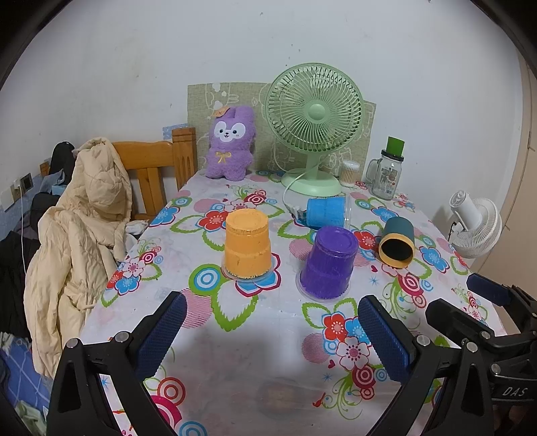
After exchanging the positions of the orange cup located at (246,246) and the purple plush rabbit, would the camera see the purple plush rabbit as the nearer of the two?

yes

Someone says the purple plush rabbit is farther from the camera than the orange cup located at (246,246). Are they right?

yes

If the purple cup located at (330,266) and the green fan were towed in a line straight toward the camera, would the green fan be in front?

no

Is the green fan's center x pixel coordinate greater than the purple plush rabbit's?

yes

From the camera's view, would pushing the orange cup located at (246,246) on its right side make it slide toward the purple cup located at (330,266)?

no

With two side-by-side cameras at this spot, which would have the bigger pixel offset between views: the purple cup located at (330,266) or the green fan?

the purple cup

